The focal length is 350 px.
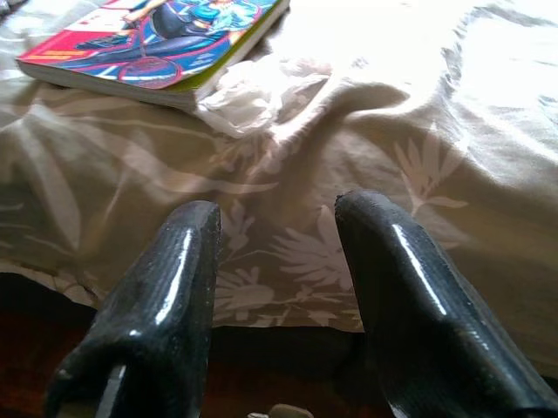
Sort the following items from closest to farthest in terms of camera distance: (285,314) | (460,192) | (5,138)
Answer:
(460,192) < (5,138) < (285,314)

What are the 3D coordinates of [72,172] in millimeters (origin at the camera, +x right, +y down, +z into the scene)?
(-129, -20, 220)

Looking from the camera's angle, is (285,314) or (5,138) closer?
(5,138)

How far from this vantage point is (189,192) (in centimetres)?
20.7

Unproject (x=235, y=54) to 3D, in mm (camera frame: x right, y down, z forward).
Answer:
(-27, -103, 238)

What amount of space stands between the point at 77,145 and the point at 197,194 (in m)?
0.086

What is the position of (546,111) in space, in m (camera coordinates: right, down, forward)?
(0.179, -0.061, 0.226)

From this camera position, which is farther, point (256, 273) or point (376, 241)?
point (256, 273)

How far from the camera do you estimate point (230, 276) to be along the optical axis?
249 millimetres

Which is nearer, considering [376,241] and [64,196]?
[376,241]

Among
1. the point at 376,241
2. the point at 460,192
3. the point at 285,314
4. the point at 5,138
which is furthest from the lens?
the point at 285,314

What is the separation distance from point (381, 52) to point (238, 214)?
16.7 cm

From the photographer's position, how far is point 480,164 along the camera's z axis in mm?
198

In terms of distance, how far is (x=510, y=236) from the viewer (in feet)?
0.641

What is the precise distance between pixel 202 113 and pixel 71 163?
0.091 m

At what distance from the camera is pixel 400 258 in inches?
2.52

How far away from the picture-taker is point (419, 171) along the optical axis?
202 mm

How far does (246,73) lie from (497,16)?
0.246m

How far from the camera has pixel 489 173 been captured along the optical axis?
7.69 inches

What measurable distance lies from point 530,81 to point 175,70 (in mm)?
250

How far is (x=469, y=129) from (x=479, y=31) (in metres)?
0.138

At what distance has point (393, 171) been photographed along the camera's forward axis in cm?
20.4

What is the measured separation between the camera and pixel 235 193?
8.08 inches
